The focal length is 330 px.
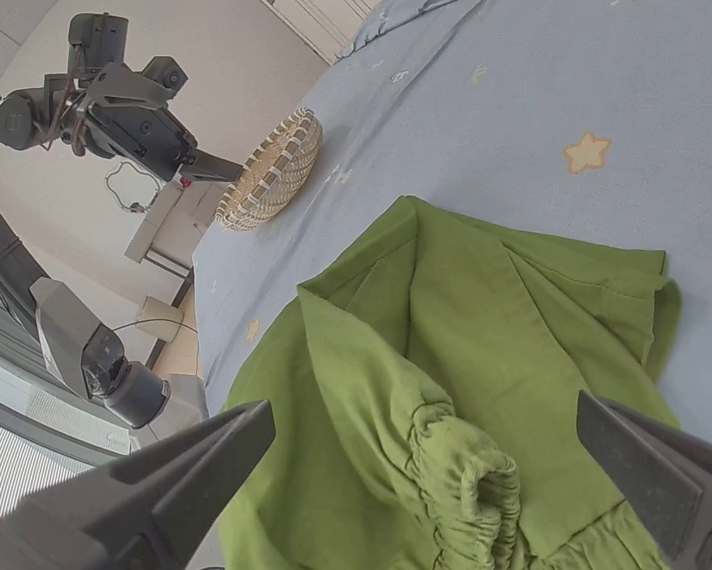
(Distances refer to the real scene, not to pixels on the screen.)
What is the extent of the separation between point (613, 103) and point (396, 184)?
0.743ft

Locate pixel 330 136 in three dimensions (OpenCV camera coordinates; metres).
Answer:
(-0.056, -0.289, 0.607)

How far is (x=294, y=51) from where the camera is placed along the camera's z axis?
2.14m

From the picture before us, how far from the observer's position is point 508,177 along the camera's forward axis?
0.739 feet

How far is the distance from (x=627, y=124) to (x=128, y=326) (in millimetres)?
4109

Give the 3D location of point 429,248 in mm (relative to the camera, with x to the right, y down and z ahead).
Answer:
(51, -26, 225)

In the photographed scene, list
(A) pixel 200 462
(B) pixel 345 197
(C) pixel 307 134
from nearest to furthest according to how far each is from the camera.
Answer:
(A) pixel 200 462 → (B) pixel 345 197 → (C) pixel 307 134

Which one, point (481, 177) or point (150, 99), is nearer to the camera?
point (150, 99)

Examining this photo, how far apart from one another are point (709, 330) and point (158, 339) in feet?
13.27

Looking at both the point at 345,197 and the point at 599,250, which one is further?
the point at 345,197

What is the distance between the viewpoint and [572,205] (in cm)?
17.3

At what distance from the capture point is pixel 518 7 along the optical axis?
0.34 metres

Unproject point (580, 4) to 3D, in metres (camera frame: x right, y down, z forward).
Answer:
(0.253, -0.329, 0.240)

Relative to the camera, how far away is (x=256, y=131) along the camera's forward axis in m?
2.44

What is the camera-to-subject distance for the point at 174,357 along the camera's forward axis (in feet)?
9.92

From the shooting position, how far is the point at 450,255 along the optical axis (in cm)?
20.7

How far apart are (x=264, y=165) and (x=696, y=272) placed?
0.74m

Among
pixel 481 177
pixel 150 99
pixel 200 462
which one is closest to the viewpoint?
pixel 200 462

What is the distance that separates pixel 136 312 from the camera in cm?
321.1

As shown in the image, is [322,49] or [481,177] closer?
[481,177]

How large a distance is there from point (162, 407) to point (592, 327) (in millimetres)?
534

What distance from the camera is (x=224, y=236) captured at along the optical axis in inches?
34.53

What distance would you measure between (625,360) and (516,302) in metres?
0.07
